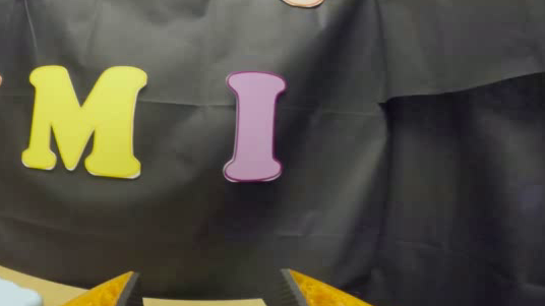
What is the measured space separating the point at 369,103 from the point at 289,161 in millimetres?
359

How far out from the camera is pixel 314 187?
3.167ft

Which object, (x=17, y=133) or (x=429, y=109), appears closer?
(x=17, y=133)

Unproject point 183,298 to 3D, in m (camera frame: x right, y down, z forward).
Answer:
(-0.236, 0.474, 0.849)

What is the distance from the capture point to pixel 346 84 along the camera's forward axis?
102.7 cm

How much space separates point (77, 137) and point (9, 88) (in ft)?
0.99

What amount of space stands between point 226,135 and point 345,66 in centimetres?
47.6

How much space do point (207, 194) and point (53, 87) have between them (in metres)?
0.56

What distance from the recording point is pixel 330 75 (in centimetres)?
101.6

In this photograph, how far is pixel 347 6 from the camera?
1031 mm

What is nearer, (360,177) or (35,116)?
(35,116)

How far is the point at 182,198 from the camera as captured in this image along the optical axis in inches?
33.32

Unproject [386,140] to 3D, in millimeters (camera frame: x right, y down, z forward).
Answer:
(380, -47, 1058)

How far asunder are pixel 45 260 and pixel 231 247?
0.56m

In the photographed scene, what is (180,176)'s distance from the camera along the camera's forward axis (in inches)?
33.16

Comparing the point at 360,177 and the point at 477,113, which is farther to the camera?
the point at 360,177

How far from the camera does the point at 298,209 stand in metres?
0.95

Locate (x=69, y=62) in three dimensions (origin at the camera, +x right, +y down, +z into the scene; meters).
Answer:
(-0.557, -0.300, 0.784)

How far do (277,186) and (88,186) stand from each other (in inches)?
20.37

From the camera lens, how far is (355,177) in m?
1.01

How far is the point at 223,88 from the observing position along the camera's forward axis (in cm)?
88.5
